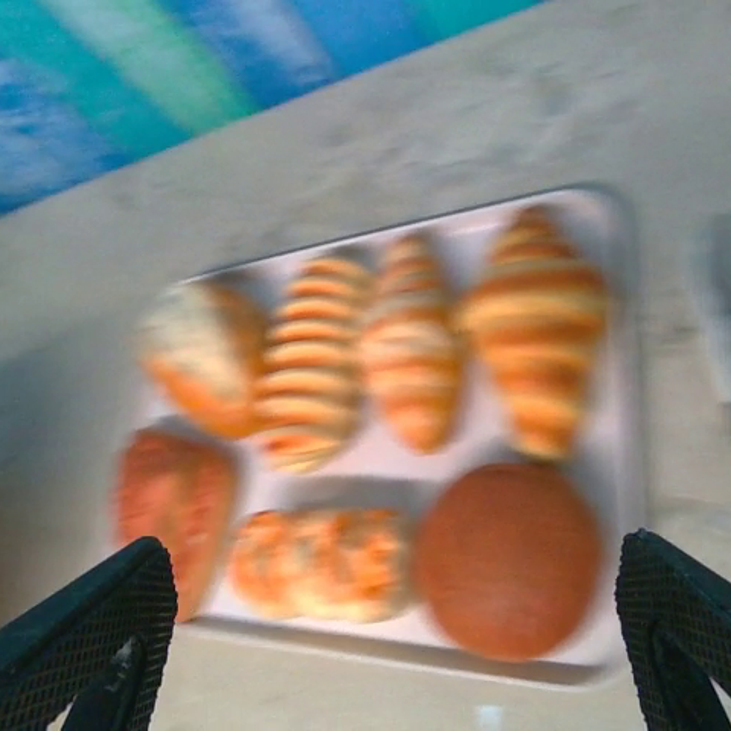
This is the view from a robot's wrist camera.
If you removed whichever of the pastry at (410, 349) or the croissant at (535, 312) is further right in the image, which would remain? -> The pastry
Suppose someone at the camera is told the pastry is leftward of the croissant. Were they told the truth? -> Yes
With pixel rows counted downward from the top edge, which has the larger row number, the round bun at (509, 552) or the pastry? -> The round bun
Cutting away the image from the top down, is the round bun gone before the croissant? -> No
